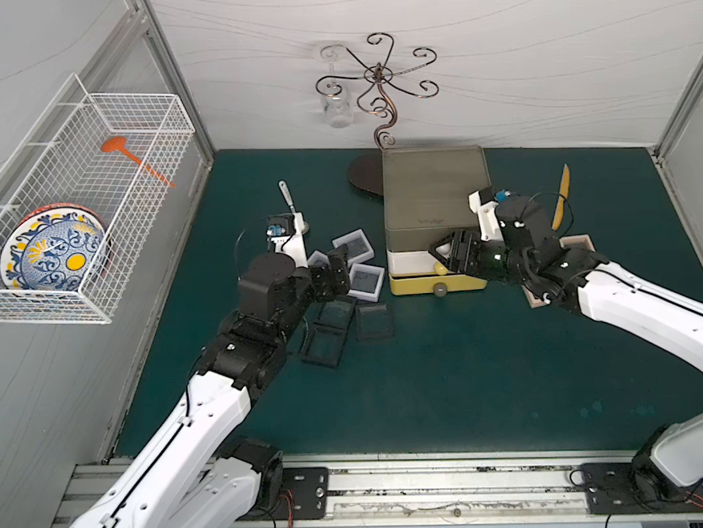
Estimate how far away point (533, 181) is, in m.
1.181
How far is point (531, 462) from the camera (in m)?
0.785
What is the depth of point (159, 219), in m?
0.710
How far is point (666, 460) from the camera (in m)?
0.629
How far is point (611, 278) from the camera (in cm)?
57.3
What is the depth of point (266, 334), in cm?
59.3
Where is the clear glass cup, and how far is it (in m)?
(339, 116), 1.055 m
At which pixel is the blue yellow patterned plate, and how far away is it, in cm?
(61, 248), 63.9 cm
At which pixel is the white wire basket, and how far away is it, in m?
(66, 231), 0.636 m
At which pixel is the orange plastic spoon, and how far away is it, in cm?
(116, 144), 79.8 cm
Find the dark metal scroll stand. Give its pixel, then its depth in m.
(374, 99), 0.860 m
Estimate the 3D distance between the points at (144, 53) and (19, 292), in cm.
59.2
